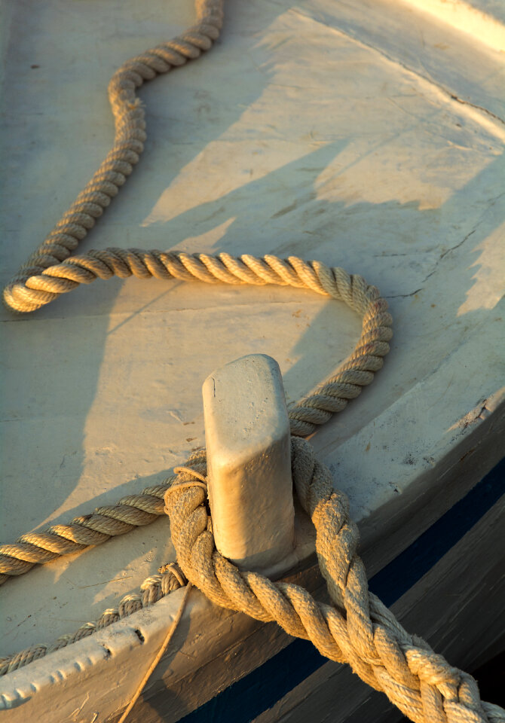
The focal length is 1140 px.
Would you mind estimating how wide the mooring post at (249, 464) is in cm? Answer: 8.1
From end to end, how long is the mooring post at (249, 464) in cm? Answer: 21.0
